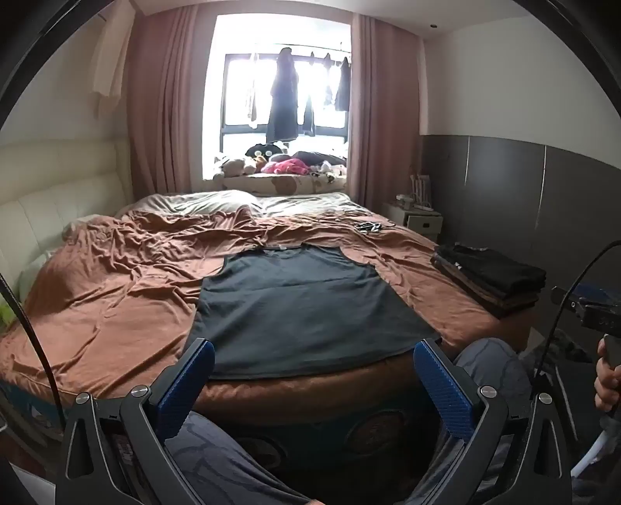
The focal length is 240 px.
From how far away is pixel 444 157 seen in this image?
1.67 m

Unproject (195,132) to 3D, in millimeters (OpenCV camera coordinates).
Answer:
(-795, -935, 1289)

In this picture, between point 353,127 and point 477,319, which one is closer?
point 477,319

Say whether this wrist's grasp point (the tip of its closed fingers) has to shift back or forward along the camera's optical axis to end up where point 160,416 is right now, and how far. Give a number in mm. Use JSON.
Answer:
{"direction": "back", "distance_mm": 70}

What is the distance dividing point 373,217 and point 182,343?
1087mm

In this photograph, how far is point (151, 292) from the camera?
0.54 metres

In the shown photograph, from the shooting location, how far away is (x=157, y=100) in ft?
3.31

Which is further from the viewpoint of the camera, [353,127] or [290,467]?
[353,127]

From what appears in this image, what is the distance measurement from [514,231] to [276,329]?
1621 mm

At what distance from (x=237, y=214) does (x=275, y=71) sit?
1.51 meters

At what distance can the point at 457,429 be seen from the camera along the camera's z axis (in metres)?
0.06

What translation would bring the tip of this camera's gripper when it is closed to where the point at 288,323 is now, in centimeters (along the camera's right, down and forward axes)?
(-4.7, 7.4, 34.6)

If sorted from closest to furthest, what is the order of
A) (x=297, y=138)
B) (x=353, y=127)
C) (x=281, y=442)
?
(x=281, y=442) < (x=353, y=127) < (x=297, y=138)

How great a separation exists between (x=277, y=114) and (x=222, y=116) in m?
0.58

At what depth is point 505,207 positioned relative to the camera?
1195 millimetres

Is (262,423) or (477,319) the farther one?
(477,319)

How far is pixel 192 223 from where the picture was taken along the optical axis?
1044 mm

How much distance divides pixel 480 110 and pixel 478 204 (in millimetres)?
766

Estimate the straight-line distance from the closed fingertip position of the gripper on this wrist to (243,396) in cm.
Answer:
26.0

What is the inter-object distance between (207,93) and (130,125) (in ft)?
1.93

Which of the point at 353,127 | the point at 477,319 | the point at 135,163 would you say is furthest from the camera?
the point at 353,127

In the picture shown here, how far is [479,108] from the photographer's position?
45.97 inches

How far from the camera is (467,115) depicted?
129.9 cm

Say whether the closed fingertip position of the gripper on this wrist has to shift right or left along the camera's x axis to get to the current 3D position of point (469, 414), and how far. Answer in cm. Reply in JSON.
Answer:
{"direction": "right", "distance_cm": 5.5}

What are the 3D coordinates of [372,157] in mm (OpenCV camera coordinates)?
(480, -890, 1718)

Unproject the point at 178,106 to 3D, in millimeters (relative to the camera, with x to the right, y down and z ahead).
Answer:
(-863, -1054, 1096)

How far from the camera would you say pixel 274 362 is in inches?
14.65
